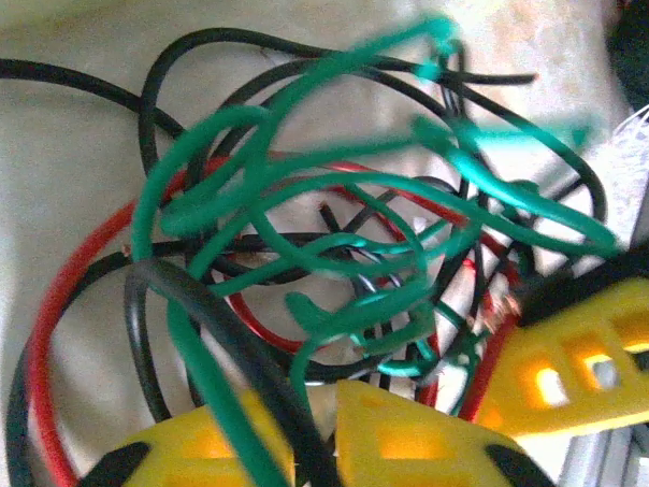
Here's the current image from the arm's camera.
Tell which is farther away: the spot at pixel x=520, y=101 or the spot at pixel x=574, y=33. Tell me briefly.
The farther one is the spot at pixel x=574, y=33.
Depth ordering question: the spot at pixel x=329, y=324 in front of the spot at pixel x=4, y=232 relative to the camera?
no
Tell me how far into the scene the spot at pixel x=124, y=251 sits, measured from the camera. Measure in inches. Tell me briefly.
Around 3.4 inches.
